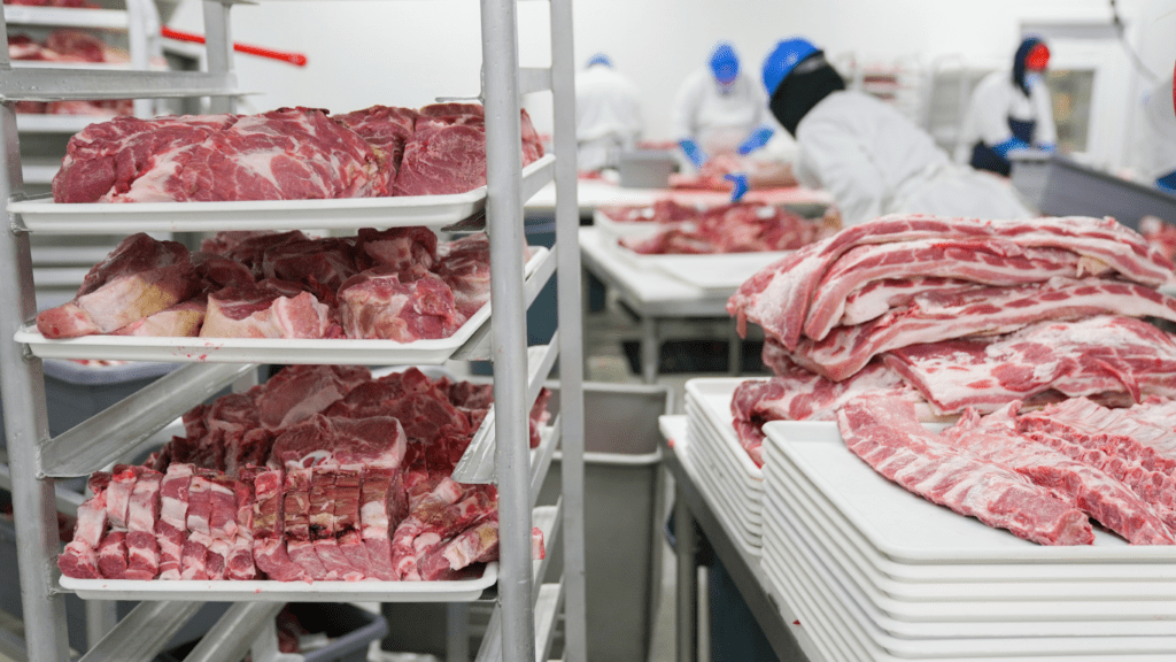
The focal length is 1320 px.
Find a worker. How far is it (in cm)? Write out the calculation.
Location: (869, 147)
Edges: (764, 79), (1029, 216)
Size in pixels = √((1029 - 764)² + (216 - 79)²) = 298 px
True size ≈ 85.9 cm
Distance from the camera = focal length × true size / size in pixels = 1320 × 85.9 / 298 = 380.5 cm
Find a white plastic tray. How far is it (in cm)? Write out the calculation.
Location: (267, 210)
Edges: (22, 221), (549, 178)
Size in pixels = √((549 - 22)² + (221 - 178)²) = 529 px
True size ≈ 59.3 cm
Distance from the camera = focal length × true size / size in pixels = 1320 × 59.3 / 529 = 148.0 cm
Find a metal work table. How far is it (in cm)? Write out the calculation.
Location: (732, 560)
Edges: (658, 418), (781, 661)
Size in pixels = √((781 - 658)² + (661 - 418)²) = 272 px
True size ≈ 38.2 cm
Distance from the camera = focal length × true size / size in pixels = 1320 × 38.2 / 272 = 185.4 cm
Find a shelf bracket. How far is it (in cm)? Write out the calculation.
Location: (134, 420)
Edges: (40, 471), (254, 366)
Size in pixels = √((254 - 40)² + (471 - 366)²) = 238 px
True size ≈ 31.1 cm
Distance from the camera = focal length × true size / size in pixels = 1320 × 31.1 / 238 = 172.5 cm
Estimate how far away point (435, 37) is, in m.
1.676
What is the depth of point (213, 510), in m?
1.605
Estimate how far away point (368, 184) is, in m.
1.609
